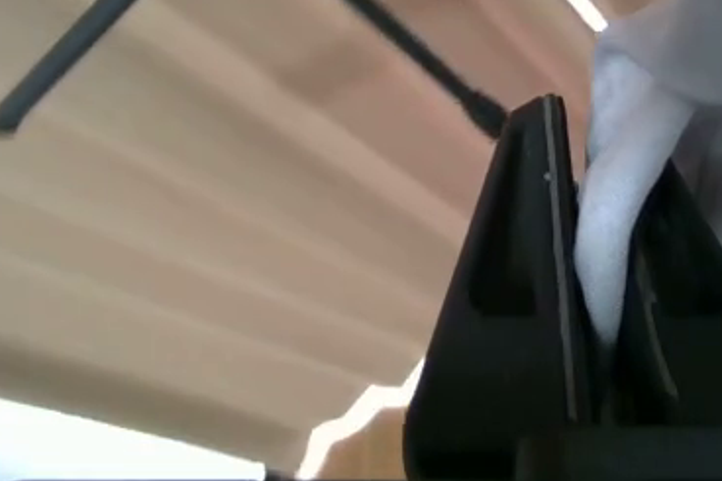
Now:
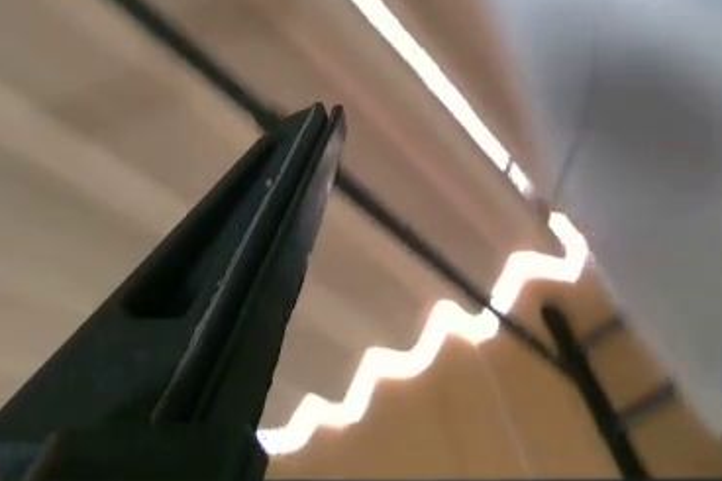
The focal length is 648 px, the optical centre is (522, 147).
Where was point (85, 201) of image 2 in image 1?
[305, 157]
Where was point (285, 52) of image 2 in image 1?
[475, 19]
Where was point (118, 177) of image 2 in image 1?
[332, 137]
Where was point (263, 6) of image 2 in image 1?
out of view
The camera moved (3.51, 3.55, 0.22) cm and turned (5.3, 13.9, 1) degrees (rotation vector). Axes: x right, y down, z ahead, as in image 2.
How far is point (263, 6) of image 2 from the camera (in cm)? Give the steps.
Same point in image 1: out of view, so can't triangulate
Estimated depth ~ 82.1 cm
